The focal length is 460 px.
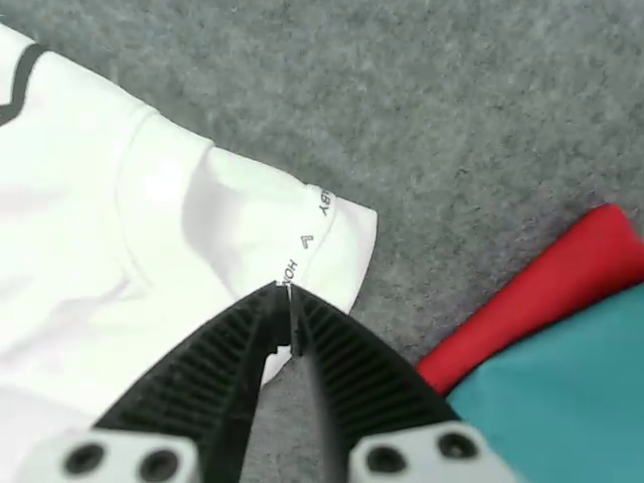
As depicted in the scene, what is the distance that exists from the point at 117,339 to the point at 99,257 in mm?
33

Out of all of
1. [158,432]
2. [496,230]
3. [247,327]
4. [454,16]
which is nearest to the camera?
[158,432]

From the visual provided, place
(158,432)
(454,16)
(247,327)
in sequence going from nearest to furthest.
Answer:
1. (158,432)
2. (247,327)
3. (454,16)

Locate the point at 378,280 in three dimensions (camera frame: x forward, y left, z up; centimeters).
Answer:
(17.4, -2.4, -1.6)

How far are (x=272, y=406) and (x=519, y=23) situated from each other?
0.17m

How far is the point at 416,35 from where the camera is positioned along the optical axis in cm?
14.2

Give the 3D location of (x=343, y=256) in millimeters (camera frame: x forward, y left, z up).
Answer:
(156, -9, -6)

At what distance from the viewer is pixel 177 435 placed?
0.257 ft

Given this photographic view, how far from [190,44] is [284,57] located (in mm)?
29

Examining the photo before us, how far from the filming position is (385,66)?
0.475 feet

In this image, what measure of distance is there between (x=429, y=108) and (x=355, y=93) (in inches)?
0.97

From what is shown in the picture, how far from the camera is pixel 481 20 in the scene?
14.0 centimetres

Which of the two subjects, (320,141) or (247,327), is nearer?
(247,327)

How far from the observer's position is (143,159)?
14.1 cm

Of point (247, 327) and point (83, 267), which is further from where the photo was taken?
point (83, 267)

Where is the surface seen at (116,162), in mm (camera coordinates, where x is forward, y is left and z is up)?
(141, 62, 23)

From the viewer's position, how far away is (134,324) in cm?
16.4

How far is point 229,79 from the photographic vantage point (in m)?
0.15

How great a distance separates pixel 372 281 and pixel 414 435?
0.10 m

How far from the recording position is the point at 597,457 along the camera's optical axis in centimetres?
17.1

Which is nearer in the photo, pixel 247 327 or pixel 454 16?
pixel 247 327

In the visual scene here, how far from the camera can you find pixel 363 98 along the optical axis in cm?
14.8

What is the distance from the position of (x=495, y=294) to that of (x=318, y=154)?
0.09m
